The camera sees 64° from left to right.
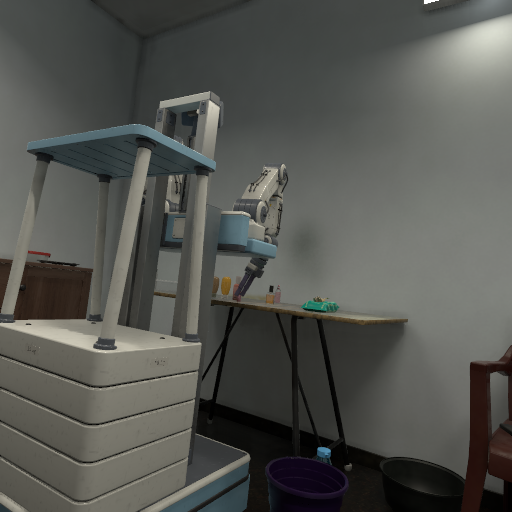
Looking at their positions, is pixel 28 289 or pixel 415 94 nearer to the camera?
pixel 415 94

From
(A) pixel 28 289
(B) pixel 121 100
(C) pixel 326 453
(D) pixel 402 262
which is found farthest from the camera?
(B) pixel 121 100

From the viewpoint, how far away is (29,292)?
2250 mm

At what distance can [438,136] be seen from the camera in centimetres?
197.6

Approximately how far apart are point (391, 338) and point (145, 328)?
118.3cm

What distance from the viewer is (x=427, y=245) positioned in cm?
194.2

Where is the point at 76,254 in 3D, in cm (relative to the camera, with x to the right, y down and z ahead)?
(-128.7, -1.1, 293.8)

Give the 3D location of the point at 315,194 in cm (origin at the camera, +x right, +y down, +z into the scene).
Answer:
(33.4, -34.6, 230.3)

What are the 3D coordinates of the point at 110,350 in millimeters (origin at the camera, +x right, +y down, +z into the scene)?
(-325, 211, 916)

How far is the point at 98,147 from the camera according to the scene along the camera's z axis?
1.110m

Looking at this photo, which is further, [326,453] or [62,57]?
[62,57]

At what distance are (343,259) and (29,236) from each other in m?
1.483

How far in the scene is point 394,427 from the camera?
1.922 m

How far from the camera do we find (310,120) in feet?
7.812

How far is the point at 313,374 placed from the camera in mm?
2176

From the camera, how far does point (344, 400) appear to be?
2.068 meters

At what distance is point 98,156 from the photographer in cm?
119.8

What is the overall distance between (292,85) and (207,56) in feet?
2.657

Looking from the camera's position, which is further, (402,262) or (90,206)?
(90,206)

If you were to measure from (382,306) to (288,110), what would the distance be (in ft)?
4.225

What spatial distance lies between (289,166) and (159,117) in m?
1.097

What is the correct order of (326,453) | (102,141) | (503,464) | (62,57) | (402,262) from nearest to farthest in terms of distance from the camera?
(102,141)
(503,464)
(326,453)
(402,262)
(62,57)

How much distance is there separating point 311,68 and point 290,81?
146mm
